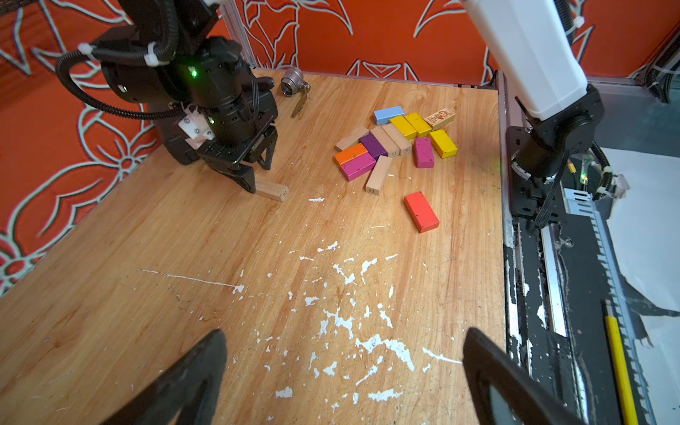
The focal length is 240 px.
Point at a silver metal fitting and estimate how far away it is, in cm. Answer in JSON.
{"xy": [292, 81], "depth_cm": 59.0}
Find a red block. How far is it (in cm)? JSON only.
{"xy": [421, 211], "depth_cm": 37.0}
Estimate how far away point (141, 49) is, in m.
0.231
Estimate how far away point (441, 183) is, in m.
0.414
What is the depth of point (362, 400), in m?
0.260
